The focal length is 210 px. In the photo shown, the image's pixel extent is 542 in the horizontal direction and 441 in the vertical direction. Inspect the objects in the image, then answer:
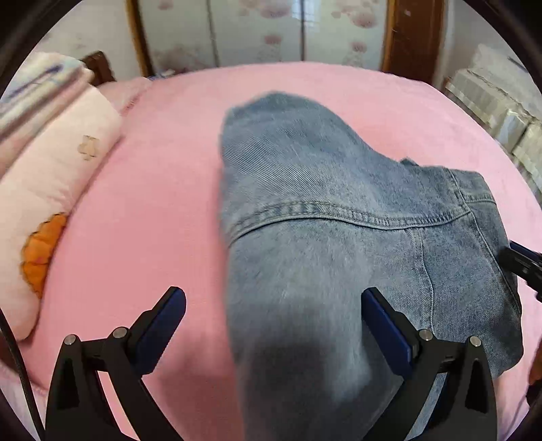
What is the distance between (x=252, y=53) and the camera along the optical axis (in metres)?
1.21

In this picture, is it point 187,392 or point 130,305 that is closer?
point 187,392

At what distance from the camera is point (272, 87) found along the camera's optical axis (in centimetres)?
71.0

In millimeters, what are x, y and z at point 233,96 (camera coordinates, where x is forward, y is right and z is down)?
(655, -137, -499)

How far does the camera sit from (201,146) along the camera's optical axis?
0.46m

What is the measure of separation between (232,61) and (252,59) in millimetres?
167

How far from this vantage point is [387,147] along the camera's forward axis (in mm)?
467

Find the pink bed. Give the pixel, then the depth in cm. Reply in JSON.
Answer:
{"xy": [152, 203], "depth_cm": 35.1}

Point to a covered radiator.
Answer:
[501, 108]

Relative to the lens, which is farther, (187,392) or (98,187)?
(98,187)

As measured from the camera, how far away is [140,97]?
758mm

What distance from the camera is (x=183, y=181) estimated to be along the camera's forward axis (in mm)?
384

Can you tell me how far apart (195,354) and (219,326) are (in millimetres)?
48

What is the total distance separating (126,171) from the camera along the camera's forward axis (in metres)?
0.41

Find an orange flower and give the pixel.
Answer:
(42, 249)

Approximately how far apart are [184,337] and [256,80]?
1.00 m

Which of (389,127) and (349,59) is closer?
(389,127)

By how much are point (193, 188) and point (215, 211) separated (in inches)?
3.13

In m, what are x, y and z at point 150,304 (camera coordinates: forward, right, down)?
(0.245, -0.167, 0.102)

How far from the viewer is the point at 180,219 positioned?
12.96 inches
